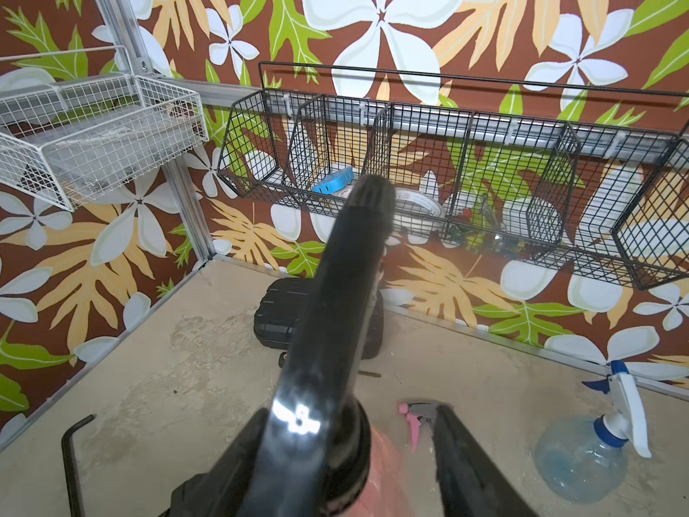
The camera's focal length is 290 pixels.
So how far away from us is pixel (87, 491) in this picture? 16.6 inches.
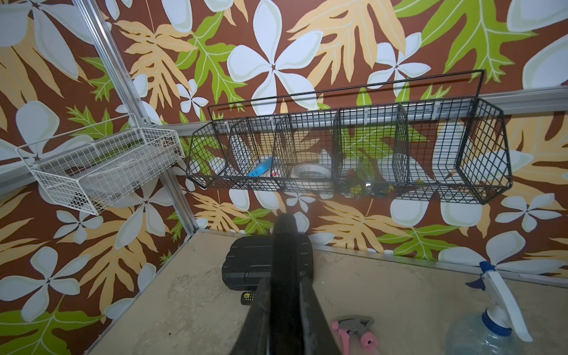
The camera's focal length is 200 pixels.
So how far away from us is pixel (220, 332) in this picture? 18.7 inches.
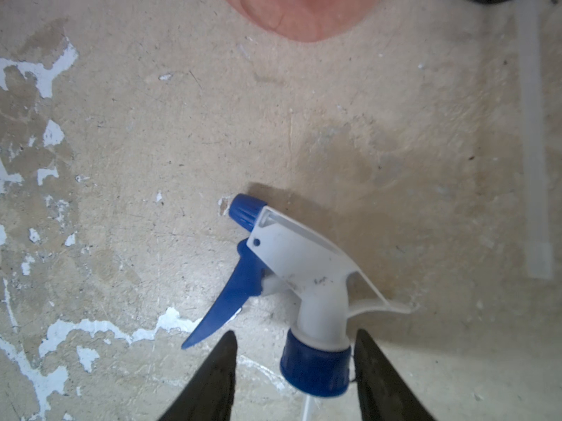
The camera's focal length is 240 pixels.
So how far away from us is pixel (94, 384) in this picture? 6.1 inches.
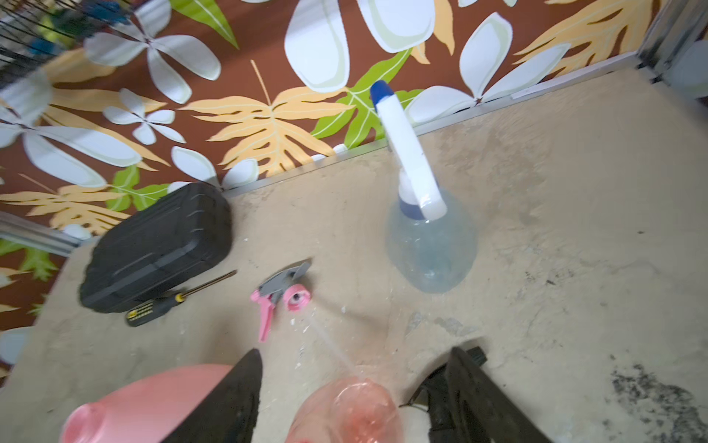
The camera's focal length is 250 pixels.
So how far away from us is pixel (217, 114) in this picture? 15.1 inches.
